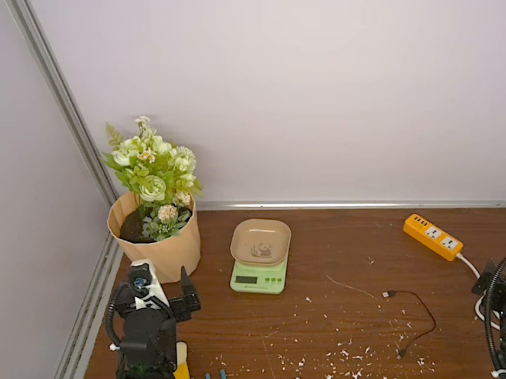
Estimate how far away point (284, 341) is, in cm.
96.6
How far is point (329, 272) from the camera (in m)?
1.101
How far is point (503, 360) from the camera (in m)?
0.667
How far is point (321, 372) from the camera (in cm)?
92.2
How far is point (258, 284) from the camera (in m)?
1.046
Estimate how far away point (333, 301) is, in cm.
103.3
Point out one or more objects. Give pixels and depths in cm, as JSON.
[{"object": "beige panda bowl", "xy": [255, 242], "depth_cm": 110.3}, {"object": "green electronic scale", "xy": [247, 278], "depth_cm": 106.3}, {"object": "green white artificial flowers", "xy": [162, 183], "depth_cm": 91.4}]
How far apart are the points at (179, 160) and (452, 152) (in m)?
0.703
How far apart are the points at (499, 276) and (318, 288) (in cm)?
42.6
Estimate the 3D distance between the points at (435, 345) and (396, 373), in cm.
12.0
